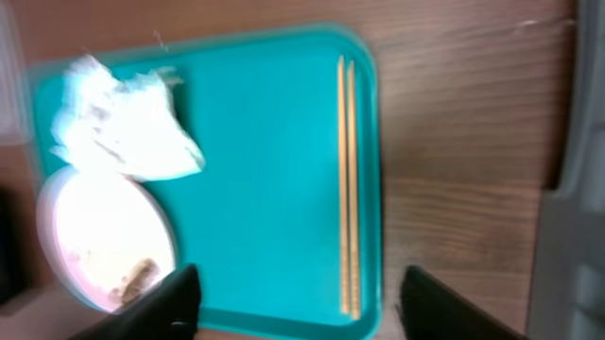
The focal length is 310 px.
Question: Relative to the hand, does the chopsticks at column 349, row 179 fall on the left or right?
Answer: Right

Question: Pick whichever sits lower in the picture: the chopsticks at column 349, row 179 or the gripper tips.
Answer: The gripper tips

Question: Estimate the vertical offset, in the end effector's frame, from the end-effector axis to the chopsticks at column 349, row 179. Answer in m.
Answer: 0.053 meters down

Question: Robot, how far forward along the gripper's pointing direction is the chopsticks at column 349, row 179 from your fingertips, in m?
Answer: Approx. 0.177 meters

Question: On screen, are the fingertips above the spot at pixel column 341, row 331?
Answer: Yes

